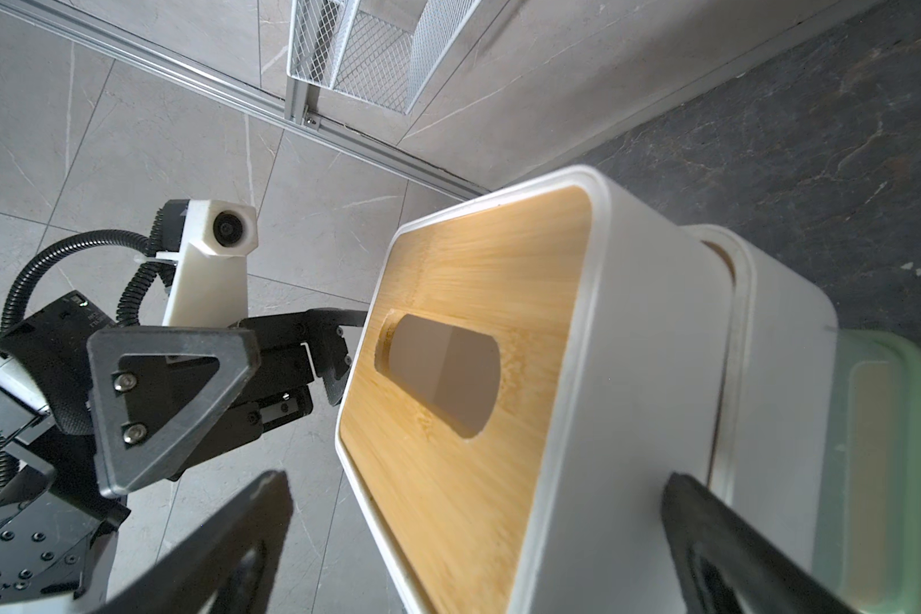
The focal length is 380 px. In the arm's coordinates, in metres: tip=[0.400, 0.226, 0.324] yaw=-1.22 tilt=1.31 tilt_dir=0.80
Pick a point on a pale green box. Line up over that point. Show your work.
Pale green box: pixel (880, 432)
Spot straight below the gripper: (490, 491)
Gap right in the image: about 0.032 m
Gap up in the image: about 0.031 m
Image right, in the arm's axes = (cos(yaw), sin(yaw)) = (cos(-1.22), sin(-1.22)) = (0.344, -0.939)
Image up, in the arm's axes = (-sin(yaw), cos(yaw)) = (0.939, 0.344)
Move = gap right * image right + gap up * image up = 0.032 * (0.344, -0.939) + 0.031 * (0.939, 0.344) = (0.040, -0.019) m
New position = tip + move = (0.400, 0.226) + (0.040, -0.019) = (0.440, 0.207) m
Distance to move = sqrt(0.040^2 + (-0.019)^2) = 0.044 m
Lined up before the move (within 0.02 m)? 0.044 >= 0.02, so no
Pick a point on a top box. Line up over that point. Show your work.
Top box: pixel (546, 344)
Spot straight below the gripper: (490, 491)
Gap right in the image: about 0.025 m
Gap up in the image: about 0.028 m
Image right, in the arm's axes = (cos(yaw), sin(yaw)) = (cos(-1.22), sin(-1.22)) = (0.344, -0.939)
Image up, in the arm's axes = (-sin(yaw), cos(yaw)) = (0.939, 0.344)
Move = gap right * image right + gap up * image up = 0.025 * (0.344, -0.939) + 0.028 * (0.939, 0.344) = (0.035, -0.014) m
New position = tip + move = (0.400, 0.226) + (0.035, -0.014) = (0.435, 0.212) m
Distance to move = sqrt(0.035^2 + (-0.014)^2) = 0.038 m
Lined up before the move (within 0.02 m)? 0.038 >= 0.02, so no
